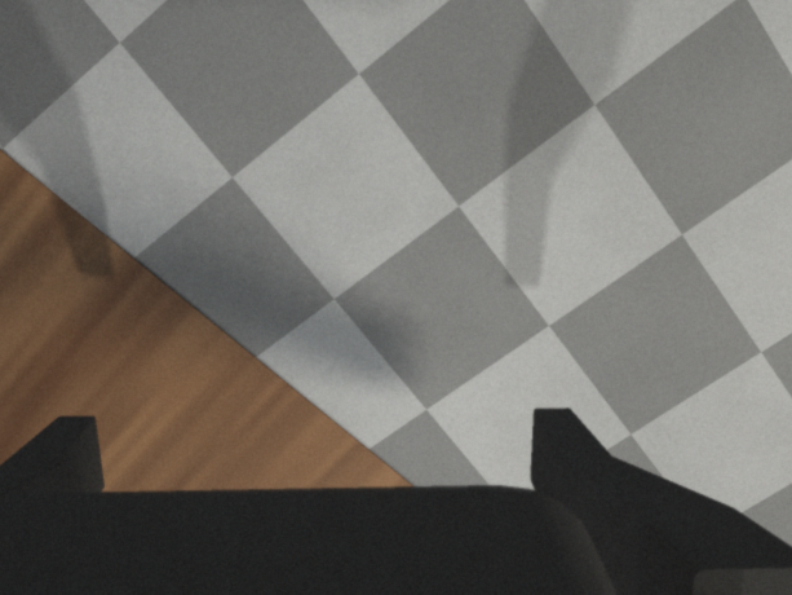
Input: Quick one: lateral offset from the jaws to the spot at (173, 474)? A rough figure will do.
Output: Left: 3 cm.
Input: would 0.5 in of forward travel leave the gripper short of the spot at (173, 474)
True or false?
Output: True.
